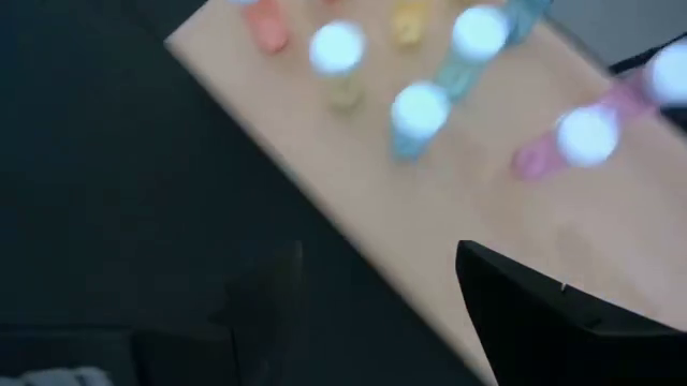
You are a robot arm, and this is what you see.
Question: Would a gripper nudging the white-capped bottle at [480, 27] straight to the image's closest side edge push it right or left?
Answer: right

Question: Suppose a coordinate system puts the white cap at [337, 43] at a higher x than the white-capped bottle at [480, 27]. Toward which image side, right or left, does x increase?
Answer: left

